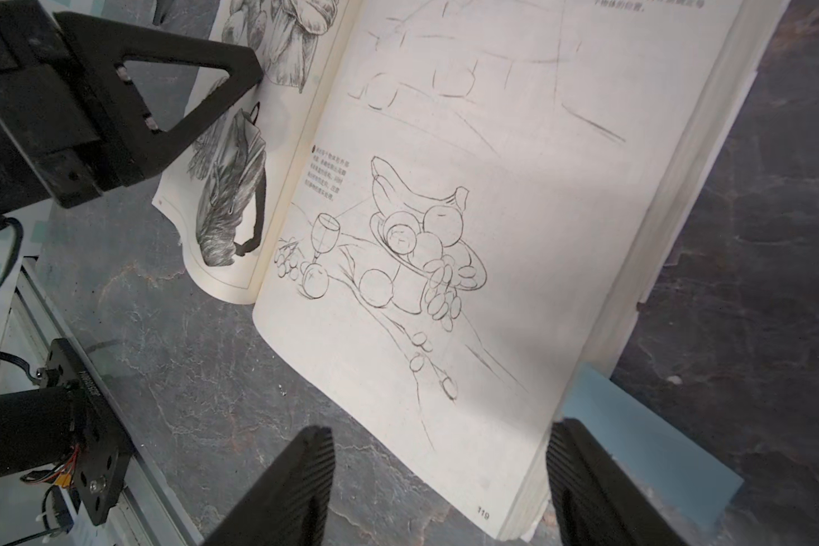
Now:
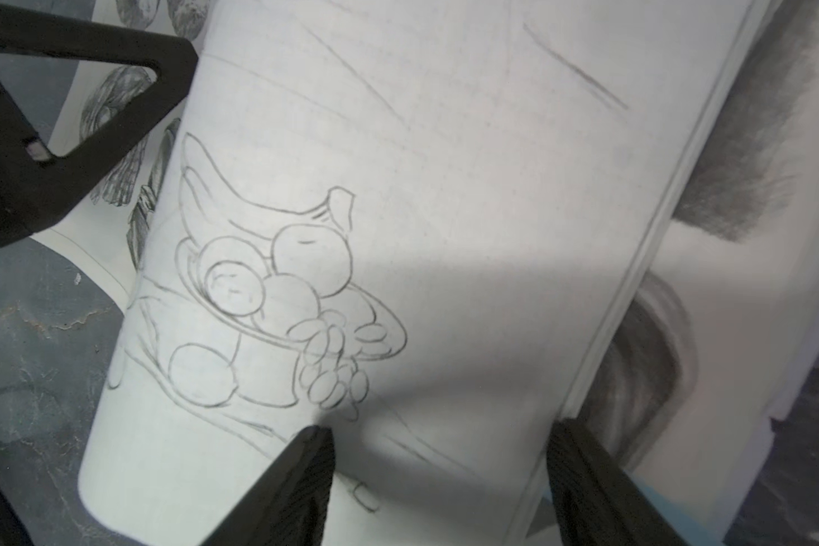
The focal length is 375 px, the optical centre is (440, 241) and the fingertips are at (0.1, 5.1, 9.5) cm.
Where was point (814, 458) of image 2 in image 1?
[671, 325]
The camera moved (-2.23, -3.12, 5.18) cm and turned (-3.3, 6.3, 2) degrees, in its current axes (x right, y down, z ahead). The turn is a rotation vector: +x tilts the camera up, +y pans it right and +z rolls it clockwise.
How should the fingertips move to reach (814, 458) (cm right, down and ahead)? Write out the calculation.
Match in image 1: (671, 325)
Lens distortion: small
Without the rotation = (671, 325) rotated by (3.3, -6.3, -2) degrees = (618, 292)
Shift in x = 618 - 814 = -196 px
Pixels from centre = 618 - 440 = 178 px
Depth = (focal length · move right - pixels from centre · move ahead) / shift = (375 · (-2.23) - 178 · 5.18) / (-196) = (-836.25 - 922.04) / (-196) = -1758.29 / (-196) = 9.0 cm
Right of the camera ≈ 9.0 cm
Down from the camera ≈ 4.9 cm
From the fingertips = (right, down, depth) - fingertips = (9.0, 4.9, 9.0) - (0.1, 5.1, 9.5) = (8.9, -0.2, -0.5) cm
Between the fingers? no
